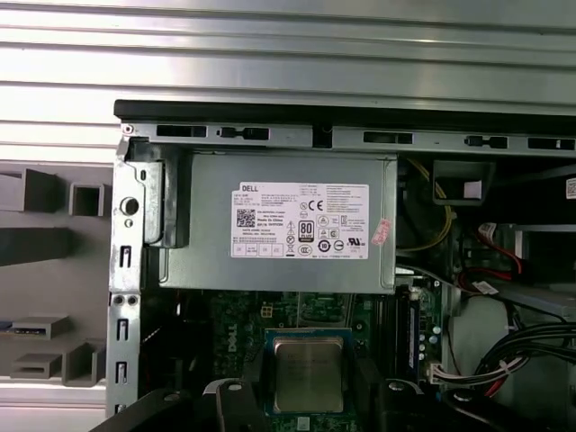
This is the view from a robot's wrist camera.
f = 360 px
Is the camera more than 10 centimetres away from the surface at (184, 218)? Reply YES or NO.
YES.

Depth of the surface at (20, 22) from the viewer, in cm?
Approximately 35.9 centimetres.

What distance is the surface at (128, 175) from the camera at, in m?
That's 0.186 metres.

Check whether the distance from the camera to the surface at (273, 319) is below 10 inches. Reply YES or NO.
NO.

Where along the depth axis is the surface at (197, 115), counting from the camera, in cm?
18.7 centimetres from the camera.

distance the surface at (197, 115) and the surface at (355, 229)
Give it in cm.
They're about 10.6 centimetres apart.

